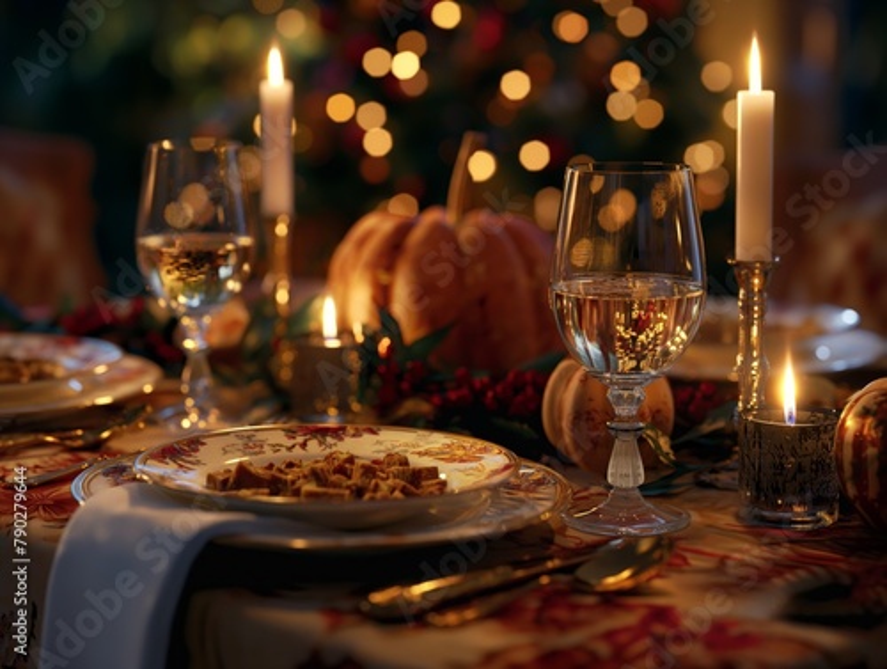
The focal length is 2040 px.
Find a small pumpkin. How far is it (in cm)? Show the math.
Pixel: (451, 281)
Edge pixels: (336, 249), (549, 307)
Span in pixels = √((549 − 336)² + (307 − 249)²) = 221 px
Physical span ≈ 16.8 cm
Distance = focal length × physical span ÷ span in pixels = 2040 × 16.8 ÷ 221 = 155.1 cm
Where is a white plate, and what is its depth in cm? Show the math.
Pixel: (490, 524)
Edge pixels: (71, 492), (557, 513)
Span in pixels = √((557 − 71)² + (513 − 492)²) = 486 px
Physical span ≈ 25.5 cm
Distance = focal length × physical span ÷ span in pixels = 2040 × 25.5 ÷ 486 = 107.0 cm
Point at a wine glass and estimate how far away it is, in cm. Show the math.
Pixel: (628, 309)
Edge pixels: (625, 533), (628, 164)
Span in pixels = √((628 − 625)² + (533 − 164)²) = 369 px
Physical span ≈ 19.9 cm
Distance = focal length × physical span ÷ span in pixels = 2040 × 19.9 ÷ 369 = 110.0 cm
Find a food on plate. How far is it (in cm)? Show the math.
Pixel: (330, 478)
Edge pixels: (206, 478), (442, 478)
Span in pixels = 442 − 206 = 236 px
Physical span ≈ 12.4 cm
Distance = focal length × physical span ÷ span in pixels = 2040 × 12.4 ÷ 236 = 107.2 cm
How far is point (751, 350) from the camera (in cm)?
127.1
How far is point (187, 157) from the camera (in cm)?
141.5
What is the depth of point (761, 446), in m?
1.12
